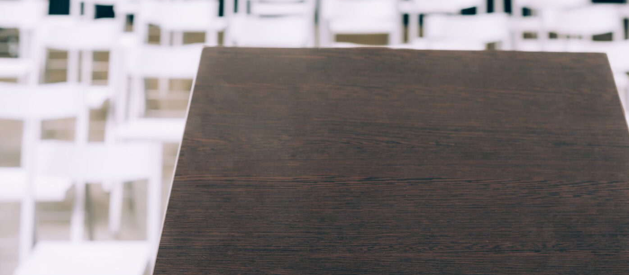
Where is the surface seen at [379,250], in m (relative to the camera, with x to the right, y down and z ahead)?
(0.09, 0.16, 0.95)

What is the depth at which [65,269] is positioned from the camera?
208 centimetres

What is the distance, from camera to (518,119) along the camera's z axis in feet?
3.73

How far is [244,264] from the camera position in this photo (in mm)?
928

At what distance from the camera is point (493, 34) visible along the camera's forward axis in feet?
12.2

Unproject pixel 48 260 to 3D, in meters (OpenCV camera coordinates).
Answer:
(-0.85, 0.40, 2.15)

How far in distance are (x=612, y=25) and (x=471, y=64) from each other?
306 centimetres

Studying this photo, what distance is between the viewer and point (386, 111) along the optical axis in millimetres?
1154

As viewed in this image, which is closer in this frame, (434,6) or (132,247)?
(132,247)

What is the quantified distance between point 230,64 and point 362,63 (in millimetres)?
248

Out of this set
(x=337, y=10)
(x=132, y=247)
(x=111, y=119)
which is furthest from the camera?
(x=337, y=10)

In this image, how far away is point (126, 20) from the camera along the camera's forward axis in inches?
270

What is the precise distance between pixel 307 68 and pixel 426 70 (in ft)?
0.73

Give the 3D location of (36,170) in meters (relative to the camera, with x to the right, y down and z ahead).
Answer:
(-0.94, 0.11, 2.26)

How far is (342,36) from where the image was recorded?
6.67 meters

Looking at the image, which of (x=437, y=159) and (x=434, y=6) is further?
(x=434, y=6)

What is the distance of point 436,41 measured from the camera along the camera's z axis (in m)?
3.76

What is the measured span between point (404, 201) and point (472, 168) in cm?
14

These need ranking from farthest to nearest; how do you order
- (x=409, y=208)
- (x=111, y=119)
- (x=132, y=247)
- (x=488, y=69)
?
(x=111, y=119) → (x=132, y=247) → (x=488, y=69) → (x=409, y=208)

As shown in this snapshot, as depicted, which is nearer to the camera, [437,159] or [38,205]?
[437,159]

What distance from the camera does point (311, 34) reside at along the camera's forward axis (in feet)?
14.0

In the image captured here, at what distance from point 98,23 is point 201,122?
2.76m

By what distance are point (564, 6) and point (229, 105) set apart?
12.5ft
